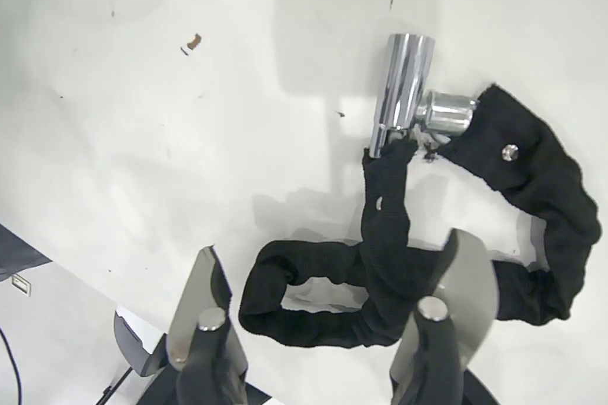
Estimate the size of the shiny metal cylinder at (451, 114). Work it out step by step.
True size ≈ 2.3 cm
Edges: (417, 109), (471, 118)
Size in pixels = √((471 − 417)² + (118 − 109)²) = 55 px
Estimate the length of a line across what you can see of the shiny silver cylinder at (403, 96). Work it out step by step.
True size ≈ 1.8 cm
Edges: (379, 92), (420, 100)
Size in pixels = √((420 − 379)² + (100 − 92)²) = 42 px
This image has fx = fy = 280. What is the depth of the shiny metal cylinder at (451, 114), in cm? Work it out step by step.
Depth = focal length × true size / size in pixels = 280 × 2.3 / 55 = 11.7 cm
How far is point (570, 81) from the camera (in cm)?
11.5
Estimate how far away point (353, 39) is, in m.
0.120
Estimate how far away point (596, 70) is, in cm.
11.1
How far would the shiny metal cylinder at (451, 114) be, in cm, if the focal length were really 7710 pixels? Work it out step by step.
Depth = focal length × true size / size in pixels = 7710 × 2.3 / 55 = 322.4 cm
